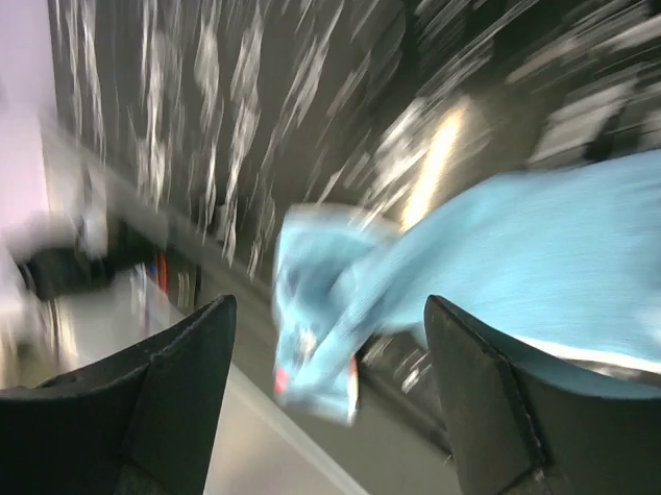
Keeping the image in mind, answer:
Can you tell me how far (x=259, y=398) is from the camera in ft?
1.59

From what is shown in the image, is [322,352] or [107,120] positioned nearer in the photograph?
[322,352]

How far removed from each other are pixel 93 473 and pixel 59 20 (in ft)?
2.14

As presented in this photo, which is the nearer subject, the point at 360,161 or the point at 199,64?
the point at 360,161

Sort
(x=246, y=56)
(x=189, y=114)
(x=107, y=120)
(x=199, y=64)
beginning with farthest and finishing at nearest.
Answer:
(x=107, y=120)
(x=189, y=114)
(x=199, y=64)
(x=246, y=56)

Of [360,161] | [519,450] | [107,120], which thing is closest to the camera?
[519,450]

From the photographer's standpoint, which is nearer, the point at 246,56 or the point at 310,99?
the point at 310,99

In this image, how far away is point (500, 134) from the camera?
25.7 cm

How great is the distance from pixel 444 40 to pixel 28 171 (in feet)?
2.24

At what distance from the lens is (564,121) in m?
0.23

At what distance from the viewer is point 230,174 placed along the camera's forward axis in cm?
41.4

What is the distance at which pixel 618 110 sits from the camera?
0.719ft

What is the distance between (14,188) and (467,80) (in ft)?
2.34

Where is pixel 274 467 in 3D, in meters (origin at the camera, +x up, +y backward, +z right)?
(-0.275, -0.505, -0.070)

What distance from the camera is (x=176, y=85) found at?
428 mm

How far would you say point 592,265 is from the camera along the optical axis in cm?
23.9

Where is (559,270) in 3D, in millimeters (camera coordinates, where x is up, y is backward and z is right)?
(-14, -252, 143)

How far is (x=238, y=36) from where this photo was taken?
1.189ft

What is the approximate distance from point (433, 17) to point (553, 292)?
0.19 meters

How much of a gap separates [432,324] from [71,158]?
0.66m

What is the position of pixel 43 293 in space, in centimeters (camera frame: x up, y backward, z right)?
(-4.8, -42.8, -30.2)

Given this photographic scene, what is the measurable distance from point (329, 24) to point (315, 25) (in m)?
0.01

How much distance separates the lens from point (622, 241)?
228mm
